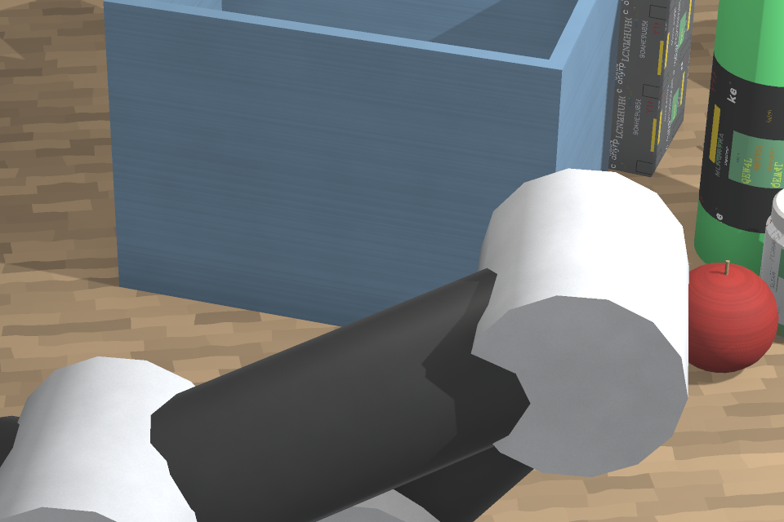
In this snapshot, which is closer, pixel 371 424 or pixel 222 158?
pixel 371 424

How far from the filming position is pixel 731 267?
5.001 feet

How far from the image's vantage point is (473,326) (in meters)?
1.131

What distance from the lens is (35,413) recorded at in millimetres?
1131

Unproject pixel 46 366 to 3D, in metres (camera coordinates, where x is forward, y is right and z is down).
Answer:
(1.534, -0.227, 0.069)

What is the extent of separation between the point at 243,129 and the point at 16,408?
0.231m

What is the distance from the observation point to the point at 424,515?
119.9 cm

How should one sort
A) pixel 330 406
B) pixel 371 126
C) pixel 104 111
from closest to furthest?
1. pixel 330 406
2. pixel 371 126
3. pixel 104 111

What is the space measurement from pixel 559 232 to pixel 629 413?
0.311 feet

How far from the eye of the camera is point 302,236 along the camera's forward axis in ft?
5.077

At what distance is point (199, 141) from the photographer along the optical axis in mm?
1530

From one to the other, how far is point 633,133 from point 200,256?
356mm

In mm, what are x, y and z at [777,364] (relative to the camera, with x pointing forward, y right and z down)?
(1550, 255, 69)

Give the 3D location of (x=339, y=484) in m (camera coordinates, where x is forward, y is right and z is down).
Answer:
(1.118, -0.025, 0.107)

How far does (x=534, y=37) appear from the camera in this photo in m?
1.637

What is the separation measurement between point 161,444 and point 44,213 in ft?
2.034

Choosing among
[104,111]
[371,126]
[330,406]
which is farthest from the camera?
[104,111]

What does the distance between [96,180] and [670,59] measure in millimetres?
433

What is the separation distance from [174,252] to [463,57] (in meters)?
0.267

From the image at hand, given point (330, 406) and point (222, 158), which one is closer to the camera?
point (330, 406)

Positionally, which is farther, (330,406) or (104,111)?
(104,111)

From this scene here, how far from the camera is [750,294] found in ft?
4.942

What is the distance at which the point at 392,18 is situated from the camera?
5.449ft
